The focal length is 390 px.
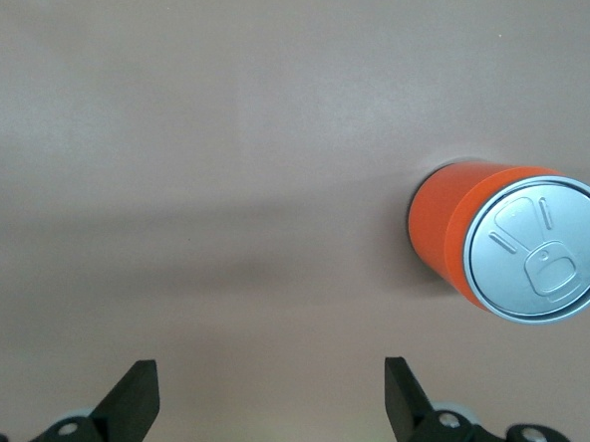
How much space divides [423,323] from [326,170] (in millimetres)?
301

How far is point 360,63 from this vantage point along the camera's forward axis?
56.5 centimetres

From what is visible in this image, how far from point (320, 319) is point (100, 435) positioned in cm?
55.2

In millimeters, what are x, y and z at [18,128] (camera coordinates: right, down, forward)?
(-430, -143, 597)

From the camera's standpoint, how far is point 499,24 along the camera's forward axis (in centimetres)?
54.8

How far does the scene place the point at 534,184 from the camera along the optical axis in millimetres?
401

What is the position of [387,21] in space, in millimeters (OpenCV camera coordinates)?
(132, -288, 552)

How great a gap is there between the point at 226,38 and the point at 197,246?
0.320 m

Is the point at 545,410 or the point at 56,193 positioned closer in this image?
the point at 56,193

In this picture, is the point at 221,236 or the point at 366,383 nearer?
the point at 221,236

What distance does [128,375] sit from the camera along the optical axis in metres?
0.202

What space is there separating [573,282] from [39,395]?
85.0 cm

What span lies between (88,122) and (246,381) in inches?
19.58

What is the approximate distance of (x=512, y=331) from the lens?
636mm

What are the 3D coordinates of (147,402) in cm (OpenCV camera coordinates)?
(-5.4, 6.6, 13.8)

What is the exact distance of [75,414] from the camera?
69.7cm

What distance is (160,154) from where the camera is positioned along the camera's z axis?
1.965ft

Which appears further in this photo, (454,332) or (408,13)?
(454,332)

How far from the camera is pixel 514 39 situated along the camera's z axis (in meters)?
0.551

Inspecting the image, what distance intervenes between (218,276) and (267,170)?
0.626ft

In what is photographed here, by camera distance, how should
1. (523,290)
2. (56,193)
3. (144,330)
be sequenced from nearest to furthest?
(523,290)
(56,193)
(144,330)

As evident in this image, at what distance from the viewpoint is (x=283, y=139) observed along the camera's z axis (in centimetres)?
58.9

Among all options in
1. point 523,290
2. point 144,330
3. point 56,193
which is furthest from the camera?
point 144,330
